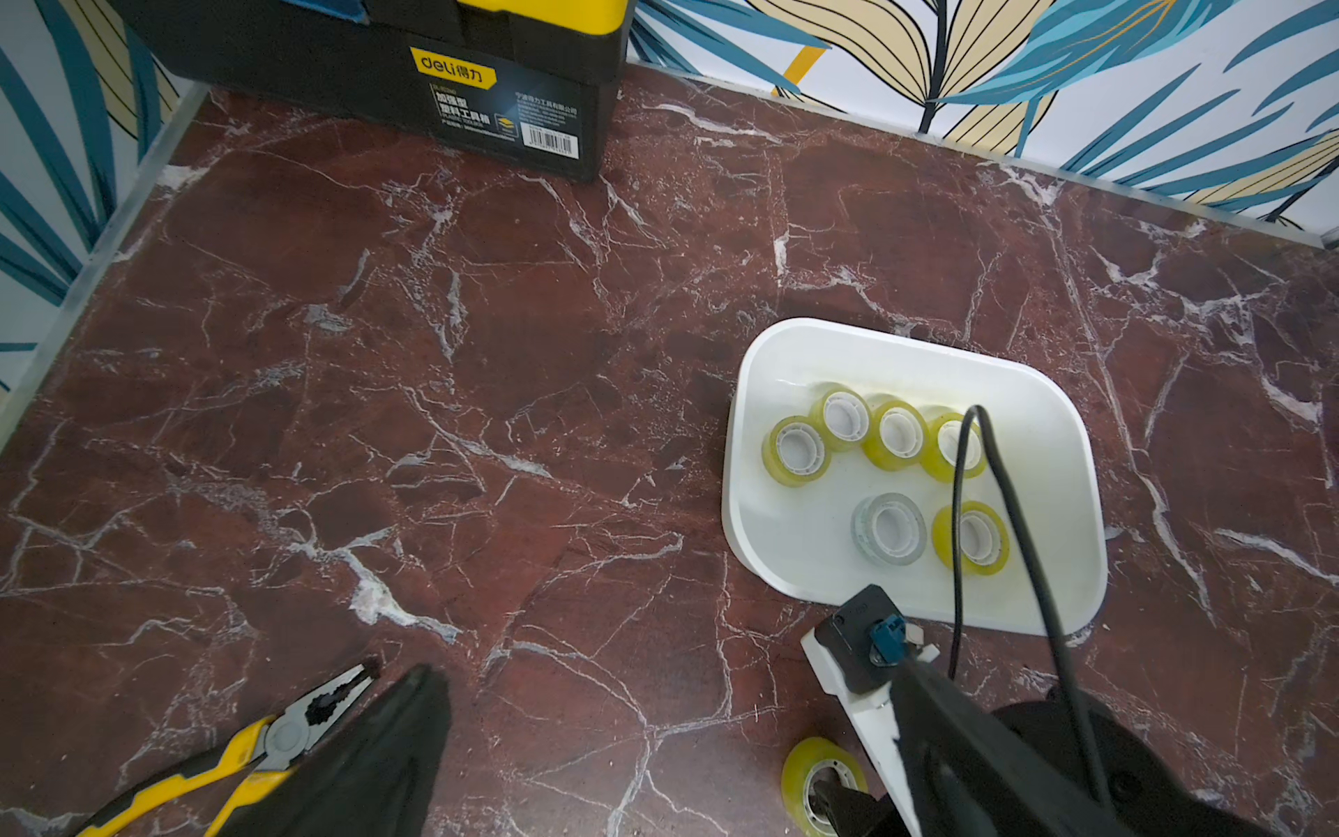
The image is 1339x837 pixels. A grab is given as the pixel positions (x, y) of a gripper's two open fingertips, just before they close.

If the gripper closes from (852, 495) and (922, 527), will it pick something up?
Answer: Yes

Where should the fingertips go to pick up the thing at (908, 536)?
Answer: [[831, 518], [933, 541]]

